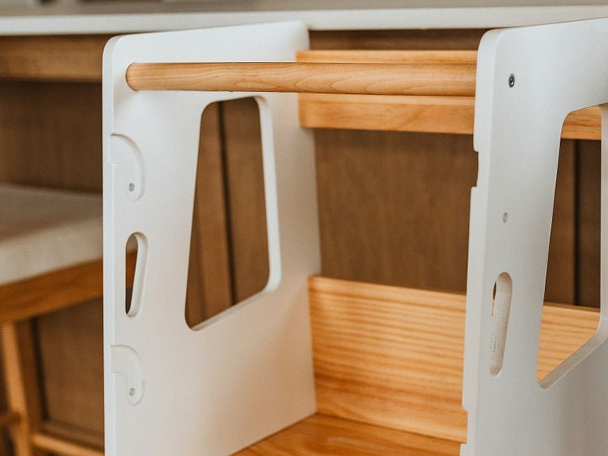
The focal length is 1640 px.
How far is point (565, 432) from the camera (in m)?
1.871
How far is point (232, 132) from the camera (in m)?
2.555
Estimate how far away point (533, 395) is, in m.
1.800
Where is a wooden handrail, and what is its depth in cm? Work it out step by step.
Pixel: (311, 77)
Edge pixels: (128, 75), (474, 80)
Size in the image = √((474 − 128)² + (80 − 75)²) = 346 px
Actual size ≈ 37.0 cm
Distance from the camera = focal length × actual size / size in the image = 1640 × 37.0 / 346 = 175.4 cm
